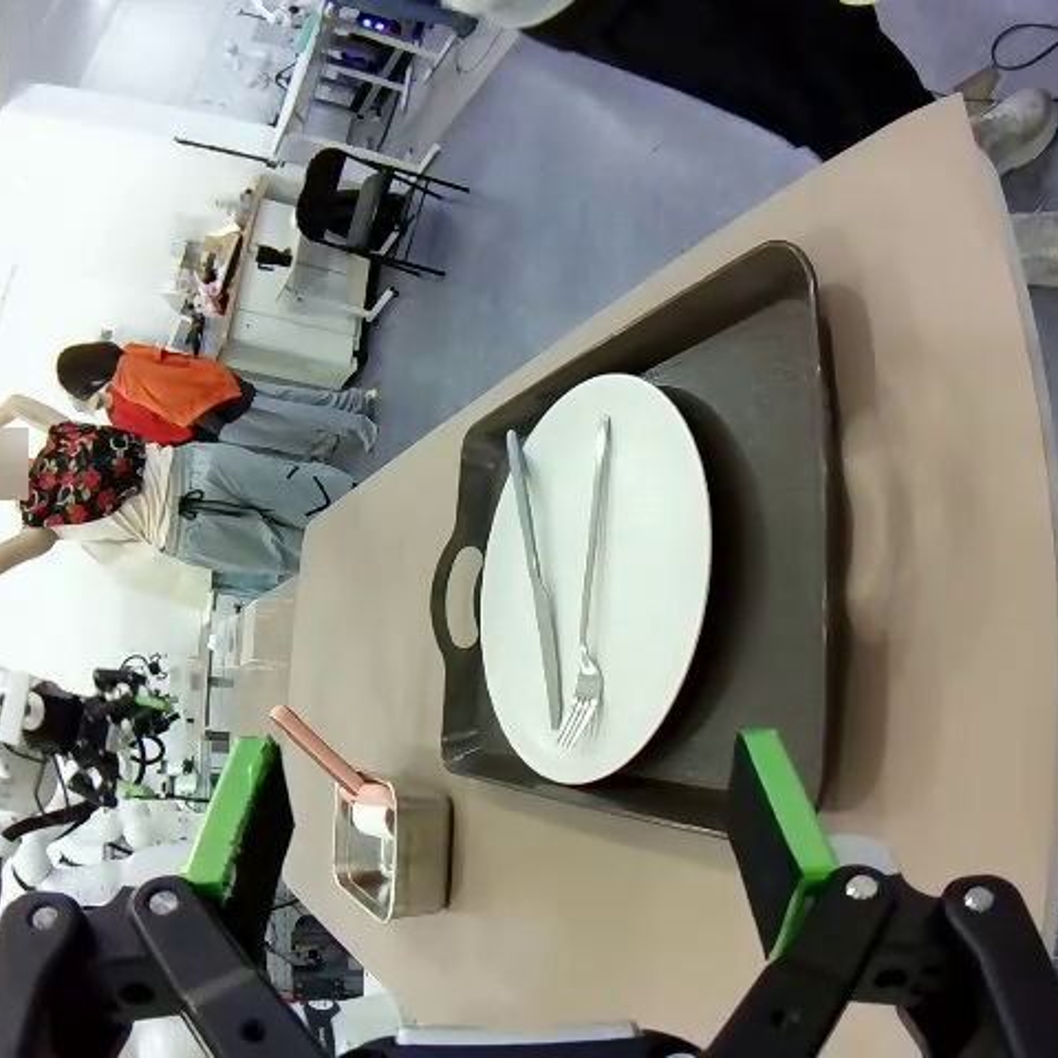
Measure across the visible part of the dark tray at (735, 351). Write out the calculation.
Real size ≈ 29.6 cm
Edges: (634, 325), (634, 814)
Apparent size = 814 − 325 = 489 px
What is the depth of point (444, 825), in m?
0.653
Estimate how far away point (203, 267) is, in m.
4.058
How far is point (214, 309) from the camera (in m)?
3.910
